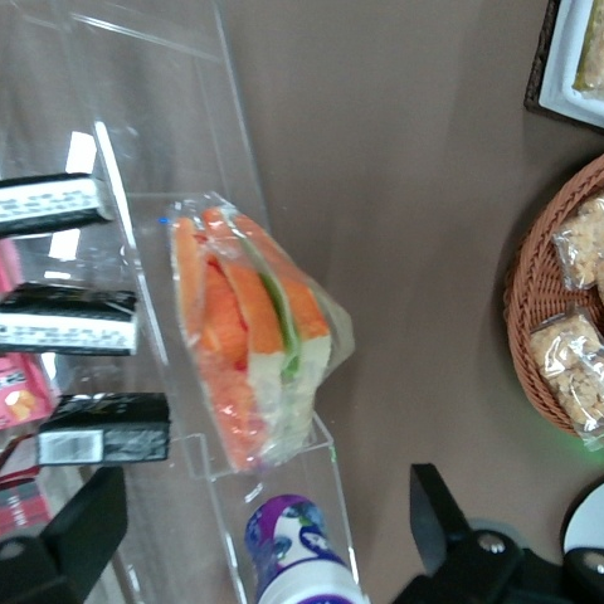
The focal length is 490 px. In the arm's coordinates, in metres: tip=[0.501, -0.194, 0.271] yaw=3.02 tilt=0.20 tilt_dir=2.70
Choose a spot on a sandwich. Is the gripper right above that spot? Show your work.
Sandwich: at (253, 341)
Spot straight below the gripper: (256, 404)
Gap right in the image ≈ -0.002 m
Gap up in the image ≈ 0.035 m
Image right, in the arm's axes = (cos(yaw), sin(yaw)) = (cos(3.02), sin(3.02)) = (-0.993, 0.121)
Image up, in the arm's axes = (-sin(yaw), cos(yaw)) = (-0.121, -0.993)
Move = gap right · image right + gap up · image up = -0.002 · (-0.993, 0.121) + 0.035 · (-0.121, -0.993) = (-0.002, -0.035) m
Goal = tip + move = (0.501, -0.194) + (-0.002, -0.035) = (0.499, -0.229) m
Length of the move = √((-0.002)² + (-0.035)²) = 0.035 m
Lined up (within 0.02 m)? 0.035 ≥ 0.02, so no
